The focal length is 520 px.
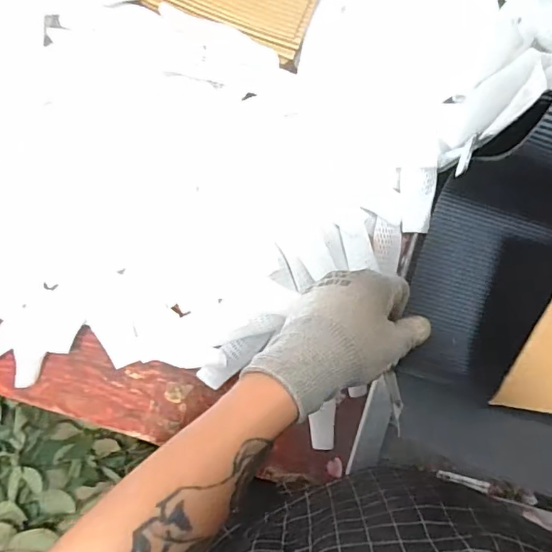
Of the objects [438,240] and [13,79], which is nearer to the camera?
[438,240]

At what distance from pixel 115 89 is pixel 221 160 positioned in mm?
88

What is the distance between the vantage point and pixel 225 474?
28.9 centimetres

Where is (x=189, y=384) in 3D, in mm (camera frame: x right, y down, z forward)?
(-71, 94, 460)

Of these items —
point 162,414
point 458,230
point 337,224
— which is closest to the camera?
point 458,230

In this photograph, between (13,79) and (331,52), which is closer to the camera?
(331,52)

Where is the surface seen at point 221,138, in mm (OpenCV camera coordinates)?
(-37, -102, 402)

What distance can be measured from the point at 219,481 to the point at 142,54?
297 millimetres

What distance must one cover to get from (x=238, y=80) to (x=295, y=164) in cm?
7.0

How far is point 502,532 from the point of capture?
243 mm

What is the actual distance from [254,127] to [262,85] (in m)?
0.03

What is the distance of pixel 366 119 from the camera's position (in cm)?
38.9

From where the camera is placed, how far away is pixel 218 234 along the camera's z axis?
0.43m

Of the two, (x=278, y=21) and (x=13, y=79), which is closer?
(x=278, y=21)

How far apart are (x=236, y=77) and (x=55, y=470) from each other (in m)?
0.65

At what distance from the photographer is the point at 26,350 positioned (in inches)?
17.75

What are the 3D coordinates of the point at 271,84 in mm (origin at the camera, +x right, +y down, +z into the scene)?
(-1, -136, 380)

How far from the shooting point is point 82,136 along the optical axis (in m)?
0.42

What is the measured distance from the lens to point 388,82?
1.262ft

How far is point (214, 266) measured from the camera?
431mm

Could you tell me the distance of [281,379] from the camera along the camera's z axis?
29.6cm

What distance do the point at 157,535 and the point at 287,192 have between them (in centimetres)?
24.8

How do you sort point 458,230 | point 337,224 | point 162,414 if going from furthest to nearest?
point 162,414, point 337,224, point 458,230
